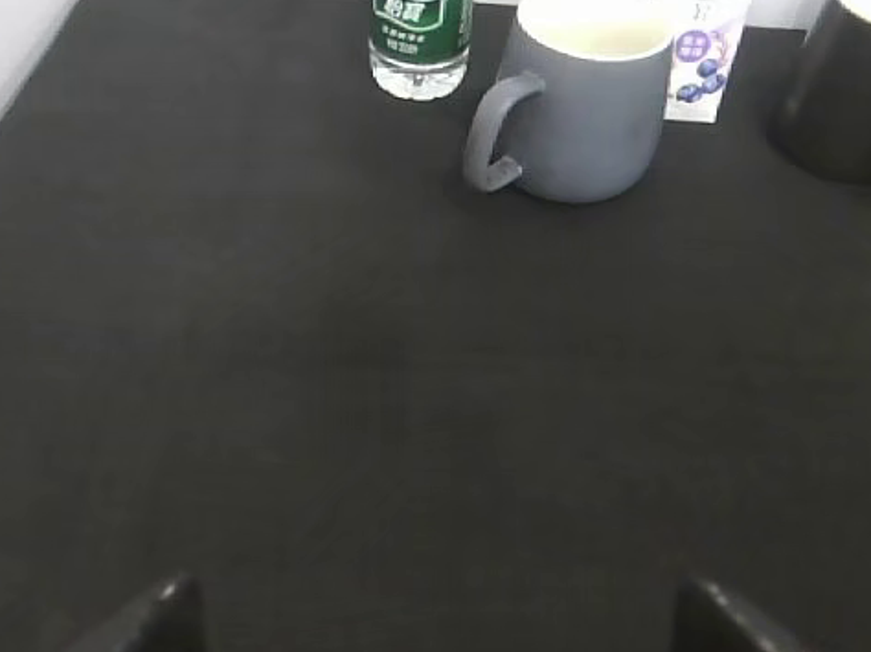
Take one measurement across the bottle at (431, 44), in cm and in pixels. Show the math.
Real size ~ 5.6 cm
Edge pixels: (370, 44), (467, 44)
Size in pixels = 467 - 370 = 97 px
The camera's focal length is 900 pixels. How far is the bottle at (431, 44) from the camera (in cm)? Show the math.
Depth = focal length * real size / size in pixels = 900 * 5.6 / 97 = 52.0 cm
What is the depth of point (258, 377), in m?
0.378
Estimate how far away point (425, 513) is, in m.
0.336
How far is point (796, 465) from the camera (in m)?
0.360
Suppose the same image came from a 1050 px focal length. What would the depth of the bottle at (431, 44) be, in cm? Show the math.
Depth = focal length * real size / size in pixels = 1050 * 5.6 / 97 = 60.6 cm
